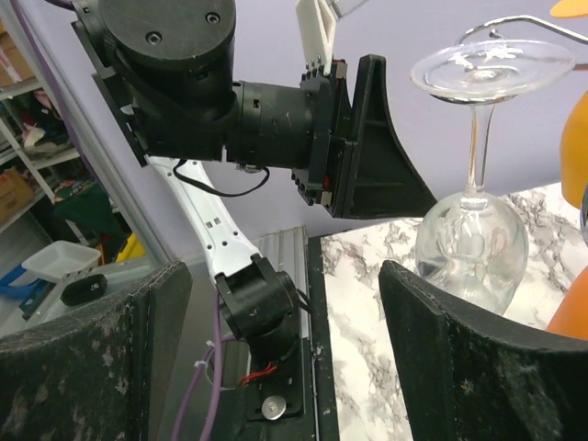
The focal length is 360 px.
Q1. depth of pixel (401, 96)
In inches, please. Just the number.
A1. 23.5

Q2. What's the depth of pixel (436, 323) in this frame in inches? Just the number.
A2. 3.4

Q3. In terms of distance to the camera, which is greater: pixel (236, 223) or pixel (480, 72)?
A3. pixel (236, 223)

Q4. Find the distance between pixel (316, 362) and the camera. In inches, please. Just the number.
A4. 18.2

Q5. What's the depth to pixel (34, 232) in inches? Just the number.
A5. 92.0

